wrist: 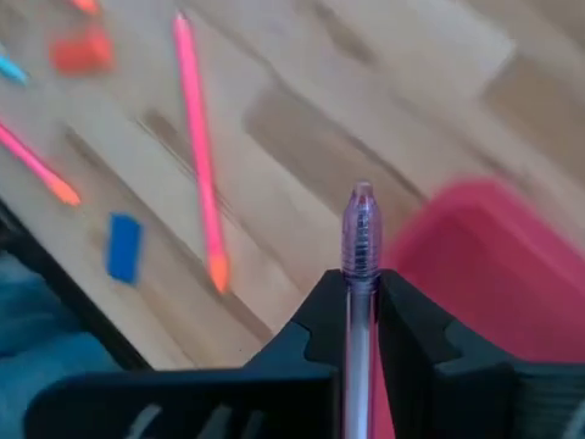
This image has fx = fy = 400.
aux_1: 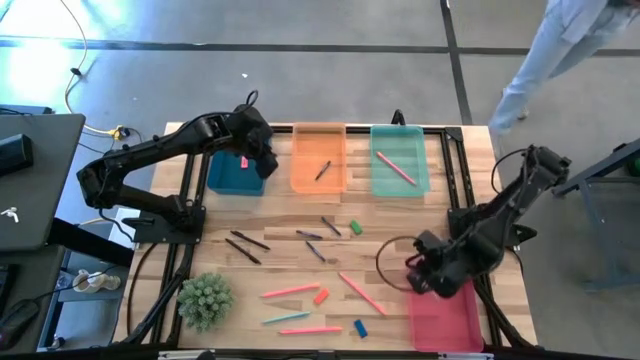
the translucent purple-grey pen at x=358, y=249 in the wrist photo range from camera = 9.9 cm.
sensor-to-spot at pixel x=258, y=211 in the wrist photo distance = 25.8 cm.
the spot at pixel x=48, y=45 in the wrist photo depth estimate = 31.1 cm.
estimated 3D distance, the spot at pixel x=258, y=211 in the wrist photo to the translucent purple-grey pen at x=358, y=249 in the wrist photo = 16.4 cm.
